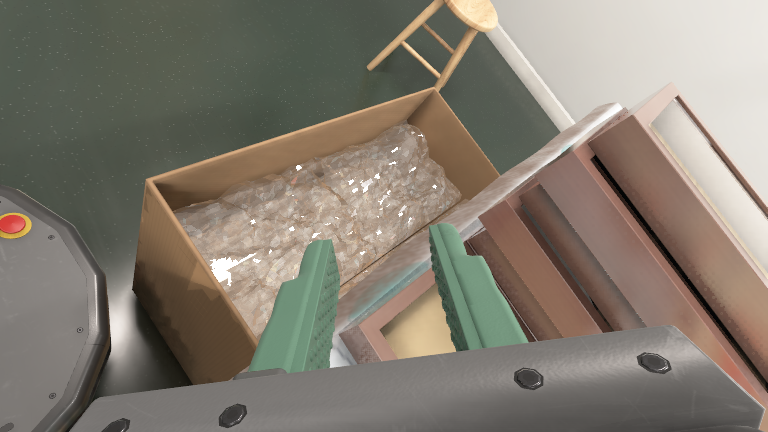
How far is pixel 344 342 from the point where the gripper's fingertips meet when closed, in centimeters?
24.1

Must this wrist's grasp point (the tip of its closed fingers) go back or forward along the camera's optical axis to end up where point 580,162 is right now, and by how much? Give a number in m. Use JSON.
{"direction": "forward", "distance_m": 0.170}

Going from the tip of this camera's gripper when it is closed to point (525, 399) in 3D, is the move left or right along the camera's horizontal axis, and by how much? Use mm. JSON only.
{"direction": "right", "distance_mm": 23}

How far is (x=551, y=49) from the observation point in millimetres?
2362

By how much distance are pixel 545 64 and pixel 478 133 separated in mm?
824

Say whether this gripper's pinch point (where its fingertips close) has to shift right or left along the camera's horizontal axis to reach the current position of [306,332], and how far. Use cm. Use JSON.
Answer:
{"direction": "left", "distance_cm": 2.1}

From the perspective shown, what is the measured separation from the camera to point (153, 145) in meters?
1.113

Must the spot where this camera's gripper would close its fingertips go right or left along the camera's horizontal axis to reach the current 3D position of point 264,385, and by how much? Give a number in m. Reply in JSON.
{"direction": "left", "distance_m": 0.022}

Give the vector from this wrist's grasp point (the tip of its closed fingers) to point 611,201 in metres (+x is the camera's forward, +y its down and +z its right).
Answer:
(0.166, -0.027, 0.189)

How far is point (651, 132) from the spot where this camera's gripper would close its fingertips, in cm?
28.6

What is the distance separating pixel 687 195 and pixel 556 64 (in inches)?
93.58

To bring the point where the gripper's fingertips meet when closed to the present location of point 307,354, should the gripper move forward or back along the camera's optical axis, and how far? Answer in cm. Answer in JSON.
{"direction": "back", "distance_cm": 6.4}

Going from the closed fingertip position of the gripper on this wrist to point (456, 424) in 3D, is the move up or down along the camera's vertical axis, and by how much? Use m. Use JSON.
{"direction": "down", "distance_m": 0.016}

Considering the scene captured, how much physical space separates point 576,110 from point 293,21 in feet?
5.661

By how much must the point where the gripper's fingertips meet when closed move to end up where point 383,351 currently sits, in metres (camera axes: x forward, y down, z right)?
(0.186, 0.104, 0.000)

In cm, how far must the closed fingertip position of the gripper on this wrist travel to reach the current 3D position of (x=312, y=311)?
5.4

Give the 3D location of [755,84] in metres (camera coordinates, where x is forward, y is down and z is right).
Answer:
(1.863, -0.617, 1.742)

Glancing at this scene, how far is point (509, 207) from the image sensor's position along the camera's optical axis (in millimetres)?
399

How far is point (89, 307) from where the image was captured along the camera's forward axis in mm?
674

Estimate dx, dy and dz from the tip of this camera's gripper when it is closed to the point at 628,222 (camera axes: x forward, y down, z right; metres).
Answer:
(0.164, -0.010, 0.202)
